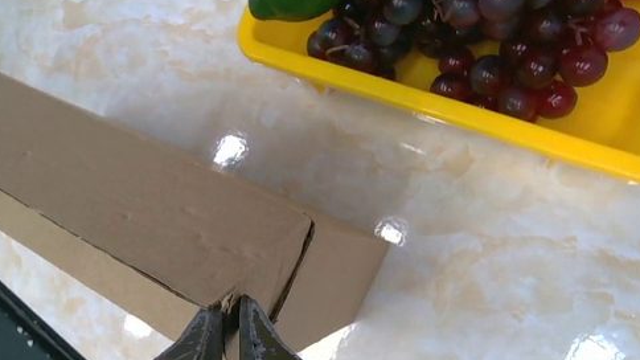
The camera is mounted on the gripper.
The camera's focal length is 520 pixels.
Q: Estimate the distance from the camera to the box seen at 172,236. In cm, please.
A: about 17.6 cm
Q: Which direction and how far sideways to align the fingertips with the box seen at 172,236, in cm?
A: left by 2.1 cm
